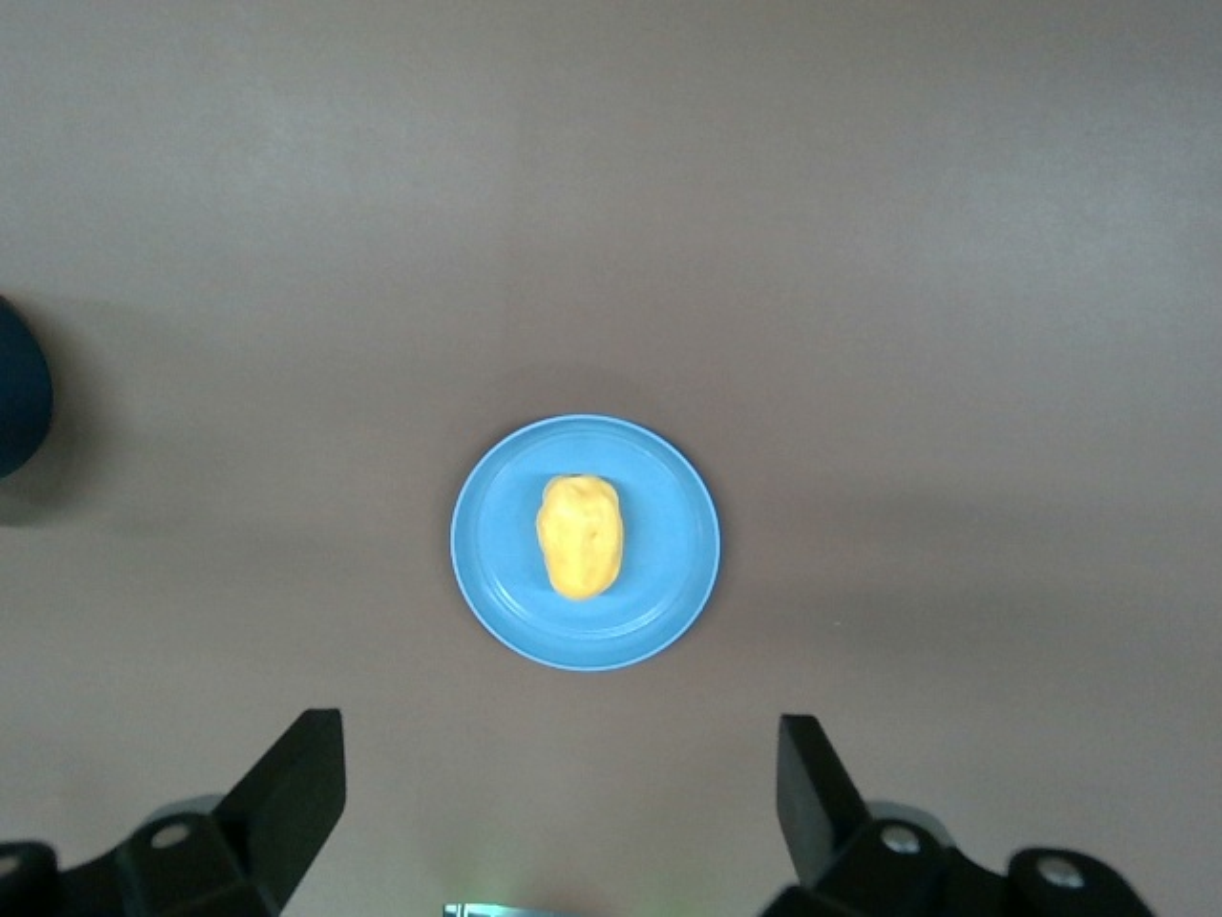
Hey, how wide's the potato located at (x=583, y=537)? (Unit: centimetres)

5.9 cm wide.

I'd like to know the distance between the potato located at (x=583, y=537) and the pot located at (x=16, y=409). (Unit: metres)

My estimate is 0.414 m.

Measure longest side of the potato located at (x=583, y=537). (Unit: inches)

Approximately 3.4 in.

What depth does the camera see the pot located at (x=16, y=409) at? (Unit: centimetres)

Estimated at 52.1 cm.

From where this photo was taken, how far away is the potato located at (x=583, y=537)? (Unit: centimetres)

51.3 cm.

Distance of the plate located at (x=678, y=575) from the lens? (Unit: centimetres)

I'd say 56.8 cm.

